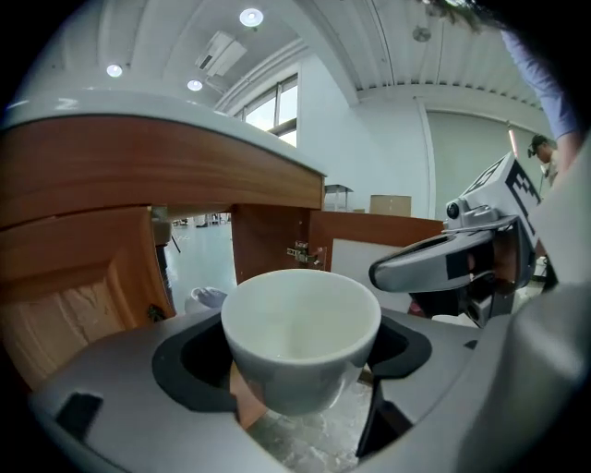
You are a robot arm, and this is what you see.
<question>Which one is less deep in the scene, point (369, 220) or point (339, 122)?</question>
<answer>point (369, 220)</answer>
<question>Which sits closer to the camera, point (180, 273) or point (289, 198), in this frame?</question>
<answer>point (289, 198)</answer>
<question>How far is point (407, 190) from me, looking through this camera?</question>
<answer>168.3 centimeters</answer>
<question>Quick check: how far is point (407, 190) from point (180, 273)?</question>
<answer>277.7 centimeters</answer>
<question>Point (289, 198) and point (253, 150): distance?</question>
<answer>8.6 centimeters</answer>
<question>Who is nearer to the camera, point (355, 274) or point (253, 150)?</question>
<answer>point (253, 150)</answer>
<question>Straight-line distance, point (339, 122) to point (369, 220)?</question>
<answer>276.4 centimeters</answer>
